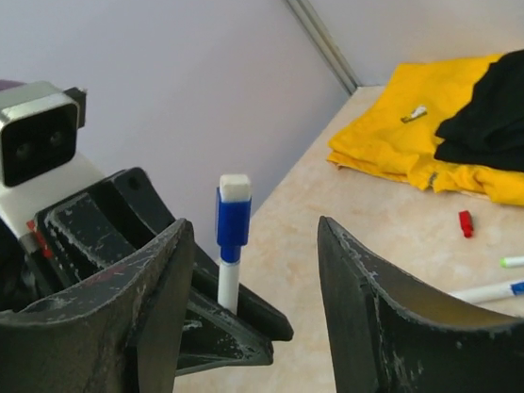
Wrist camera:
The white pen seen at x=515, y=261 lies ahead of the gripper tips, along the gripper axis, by 116 mm.
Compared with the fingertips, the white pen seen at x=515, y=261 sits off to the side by 260 mm right.
